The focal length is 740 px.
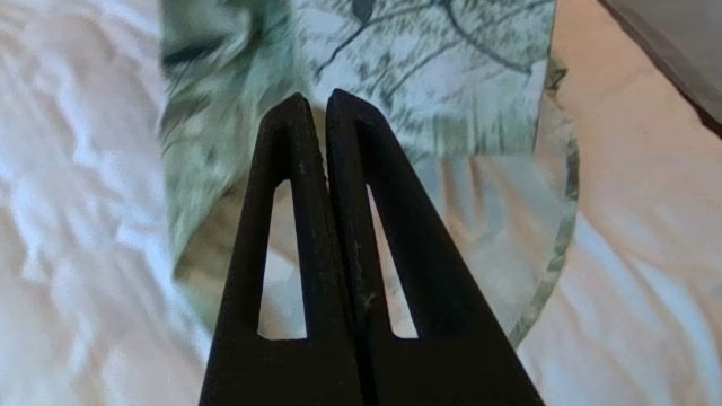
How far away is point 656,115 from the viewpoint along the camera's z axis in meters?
0.675

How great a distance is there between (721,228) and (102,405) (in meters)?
0.502

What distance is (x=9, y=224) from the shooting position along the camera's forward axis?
411 mm

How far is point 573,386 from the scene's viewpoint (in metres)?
0.505

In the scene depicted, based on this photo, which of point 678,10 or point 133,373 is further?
point 678,10

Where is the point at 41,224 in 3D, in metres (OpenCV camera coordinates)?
(-0.193, 0.014, 0.419)

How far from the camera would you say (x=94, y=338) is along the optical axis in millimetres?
393

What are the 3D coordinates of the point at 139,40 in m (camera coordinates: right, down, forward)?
(-0.170, -0.125, 0.532)

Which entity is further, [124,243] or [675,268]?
[675,268]

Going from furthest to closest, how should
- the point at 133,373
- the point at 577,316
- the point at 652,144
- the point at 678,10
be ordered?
1. the point at 678,10
2. the point at 652,144
3. the point at 577,316
4. the point at 133,373

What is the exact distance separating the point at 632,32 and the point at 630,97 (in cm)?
65.1

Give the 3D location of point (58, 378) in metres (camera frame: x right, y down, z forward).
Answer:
(-0.161, 0.093, 0.373)

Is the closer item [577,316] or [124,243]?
[124,243]

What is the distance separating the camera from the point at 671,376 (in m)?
0.541

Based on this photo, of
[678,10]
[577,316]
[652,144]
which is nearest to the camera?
[577,316]

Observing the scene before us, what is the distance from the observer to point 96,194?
1.455ft

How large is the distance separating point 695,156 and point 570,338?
9.58 inches

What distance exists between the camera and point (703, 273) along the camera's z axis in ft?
1.962

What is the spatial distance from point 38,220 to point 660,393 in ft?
1.393

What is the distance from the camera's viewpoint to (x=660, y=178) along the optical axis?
2.070ft

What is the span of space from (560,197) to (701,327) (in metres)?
0.137

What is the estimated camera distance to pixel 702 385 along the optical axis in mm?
550

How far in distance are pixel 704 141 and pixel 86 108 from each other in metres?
0.529
